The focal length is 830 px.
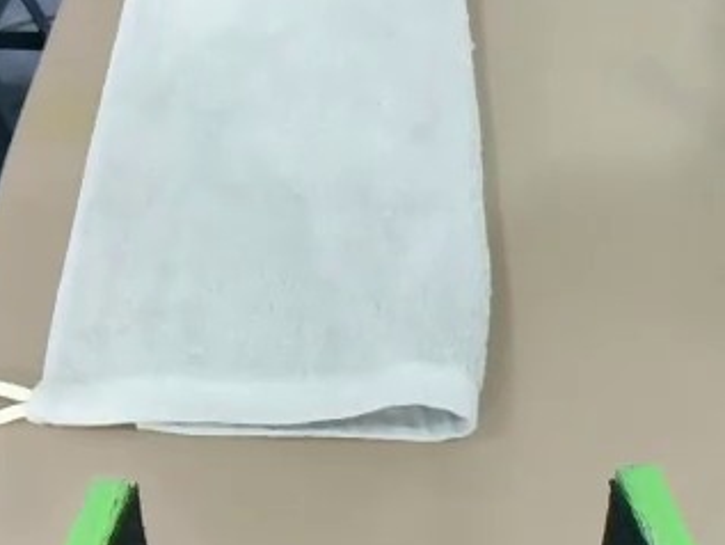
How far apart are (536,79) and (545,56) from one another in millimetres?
19

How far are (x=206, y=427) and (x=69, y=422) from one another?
61mm

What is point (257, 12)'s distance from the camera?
0.462 metres

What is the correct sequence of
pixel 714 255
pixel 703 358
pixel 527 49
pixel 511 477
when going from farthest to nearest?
1. pixel 527 49
2. pixel 714 255
3. pixel 703 358
4. pixel 511 477

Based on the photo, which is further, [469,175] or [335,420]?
[469,175]

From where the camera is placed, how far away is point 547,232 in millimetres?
391

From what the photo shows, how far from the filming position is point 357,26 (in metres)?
0.457

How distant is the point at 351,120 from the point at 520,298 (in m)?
0.129

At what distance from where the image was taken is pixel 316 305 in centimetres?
37.1

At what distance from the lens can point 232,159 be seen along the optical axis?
411 mm

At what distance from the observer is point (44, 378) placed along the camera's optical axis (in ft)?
1.156

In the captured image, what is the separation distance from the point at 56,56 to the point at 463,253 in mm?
265

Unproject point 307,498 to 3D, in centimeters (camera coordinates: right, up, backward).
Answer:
(-2.2, -9.1, -32.9)

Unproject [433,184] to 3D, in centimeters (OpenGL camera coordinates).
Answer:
(3.4, 4.3, -40.2)

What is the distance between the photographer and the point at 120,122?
42.4cm

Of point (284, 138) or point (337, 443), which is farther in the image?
point (284, 138)

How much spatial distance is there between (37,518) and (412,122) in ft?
0.862

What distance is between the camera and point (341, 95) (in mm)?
431

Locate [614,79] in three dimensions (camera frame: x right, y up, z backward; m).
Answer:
(0.140, 0.108, -0.440)

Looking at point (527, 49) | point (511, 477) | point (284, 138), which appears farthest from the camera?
point (527, 49)

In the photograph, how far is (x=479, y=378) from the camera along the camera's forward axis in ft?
1.152

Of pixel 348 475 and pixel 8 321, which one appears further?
pixel 8 321
